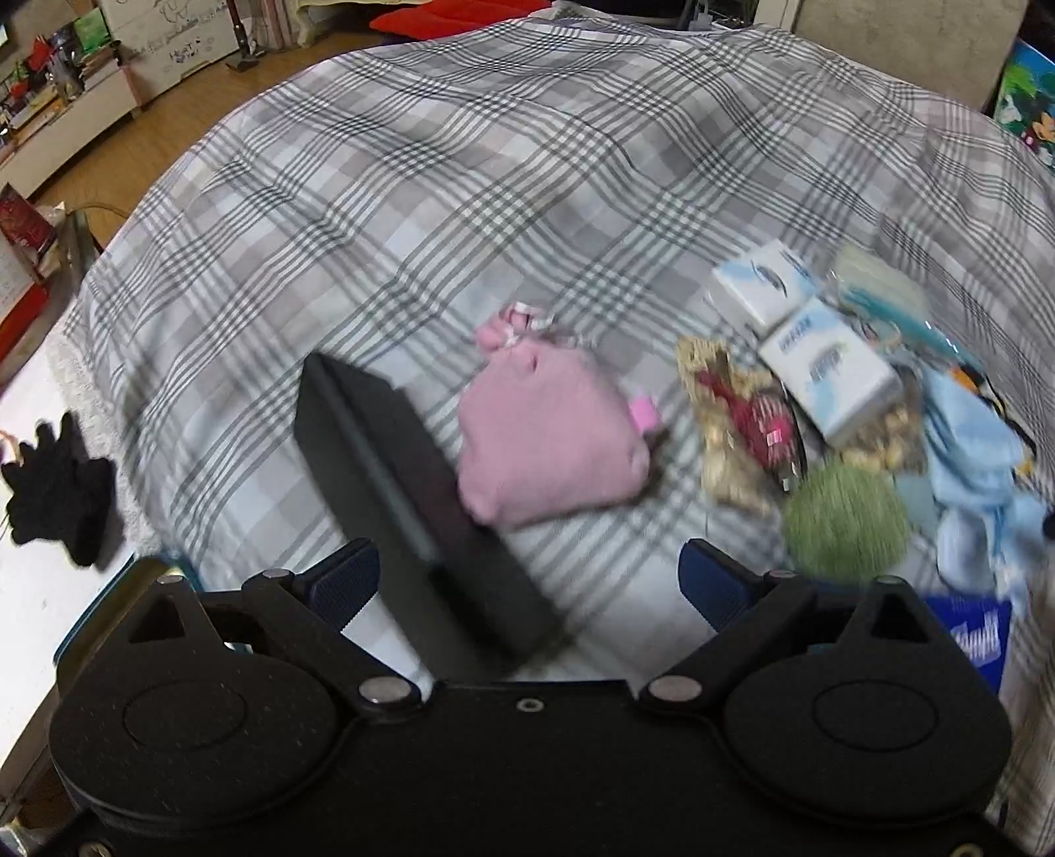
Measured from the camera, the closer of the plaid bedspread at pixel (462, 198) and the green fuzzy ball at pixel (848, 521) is the green fuzzy ball.
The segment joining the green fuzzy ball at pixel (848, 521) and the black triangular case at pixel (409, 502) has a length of 185 millimeters.
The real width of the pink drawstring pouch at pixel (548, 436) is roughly 91 millimeters.
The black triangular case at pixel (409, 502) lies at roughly 184 millimeters from the camera.
